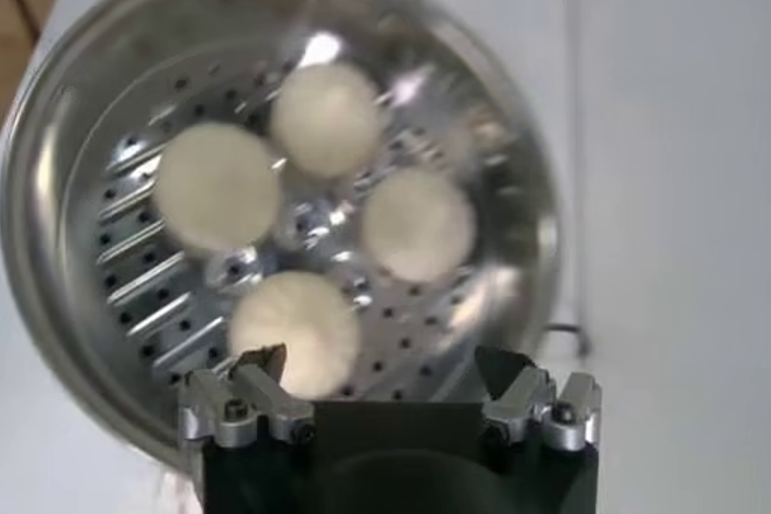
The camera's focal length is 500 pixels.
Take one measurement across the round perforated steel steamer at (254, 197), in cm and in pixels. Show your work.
True size ~ 29.5 cm
Endpoints: (4, 255), (535, 134)
Apparent size = sqrt((535 - 4)**2 + (255 - 134)**2) = 545 px
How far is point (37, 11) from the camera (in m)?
1.23
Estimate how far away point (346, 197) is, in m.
0.35
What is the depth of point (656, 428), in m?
0.48
